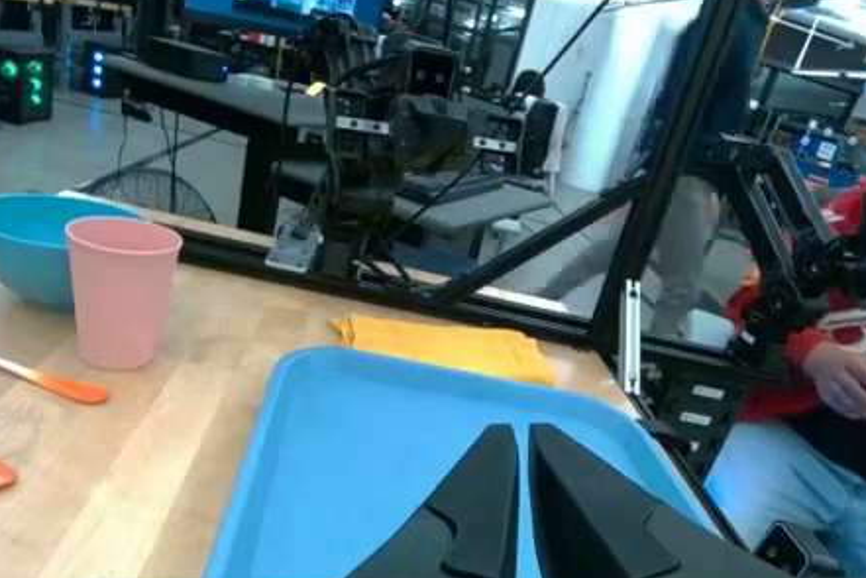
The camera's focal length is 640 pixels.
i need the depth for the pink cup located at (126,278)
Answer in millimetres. 476mm
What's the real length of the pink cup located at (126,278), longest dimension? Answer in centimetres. 12.3cm
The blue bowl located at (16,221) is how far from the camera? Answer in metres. 0.597m
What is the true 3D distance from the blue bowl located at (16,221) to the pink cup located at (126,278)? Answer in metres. 0.218m
